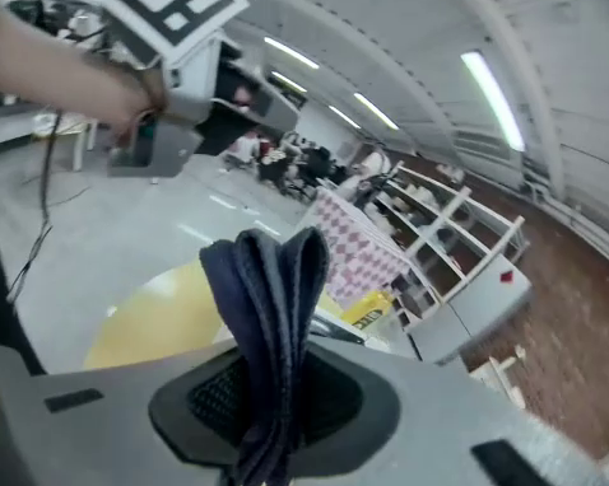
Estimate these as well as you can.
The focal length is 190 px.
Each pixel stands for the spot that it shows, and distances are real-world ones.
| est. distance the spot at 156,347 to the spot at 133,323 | 4.7 centimeters |
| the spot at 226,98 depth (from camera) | 11.3 centimeters |
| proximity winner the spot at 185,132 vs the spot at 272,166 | the spot at 185,132 |
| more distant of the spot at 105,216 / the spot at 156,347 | the spot at 105,216 |
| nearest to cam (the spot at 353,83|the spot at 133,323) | the spot at 133,323 |
